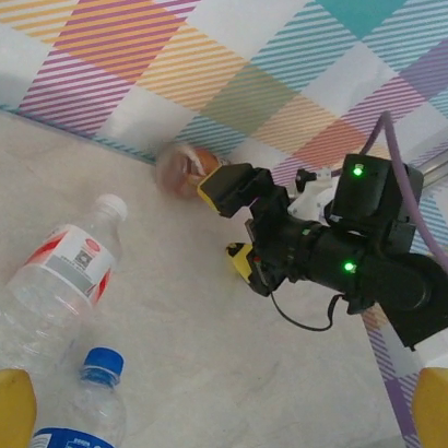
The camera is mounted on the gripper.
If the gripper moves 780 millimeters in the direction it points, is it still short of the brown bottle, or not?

Nope.

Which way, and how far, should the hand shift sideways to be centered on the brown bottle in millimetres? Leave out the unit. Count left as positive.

+44

